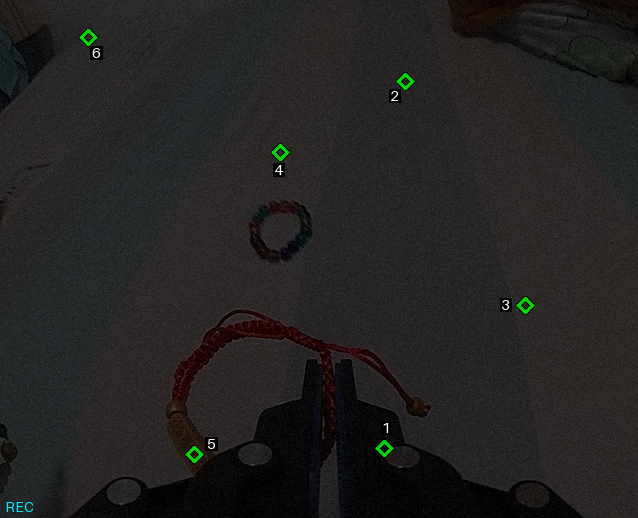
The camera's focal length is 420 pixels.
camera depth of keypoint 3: 26.3 centimetres
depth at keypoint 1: 8.3 centimetres
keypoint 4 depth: 45.6 centimetres
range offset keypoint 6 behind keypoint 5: 93.5 centimetres
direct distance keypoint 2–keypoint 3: 41.9 centimetres
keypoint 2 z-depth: 56.2 centimetres
